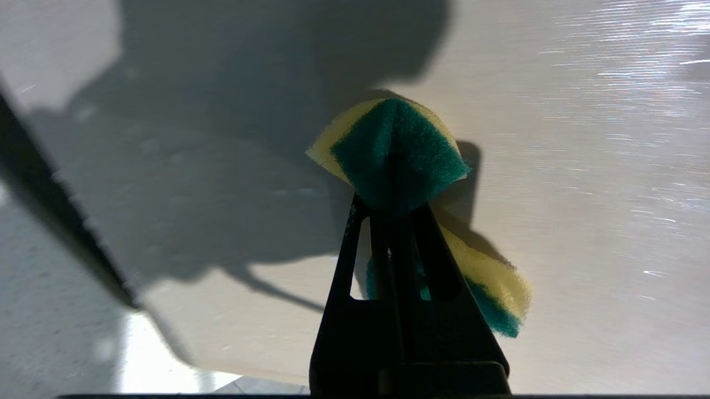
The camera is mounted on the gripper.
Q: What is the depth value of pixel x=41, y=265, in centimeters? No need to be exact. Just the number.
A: 23
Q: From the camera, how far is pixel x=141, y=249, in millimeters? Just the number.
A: 235
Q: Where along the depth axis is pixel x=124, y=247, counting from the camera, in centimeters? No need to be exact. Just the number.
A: 24
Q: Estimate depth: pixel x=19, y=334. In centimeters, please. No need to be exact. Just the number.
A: 24
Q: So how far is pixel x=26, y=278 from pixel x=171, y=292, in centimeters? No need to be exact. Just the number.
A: 9
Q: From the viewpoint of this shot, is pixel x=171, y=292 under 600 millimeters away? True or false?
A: True.
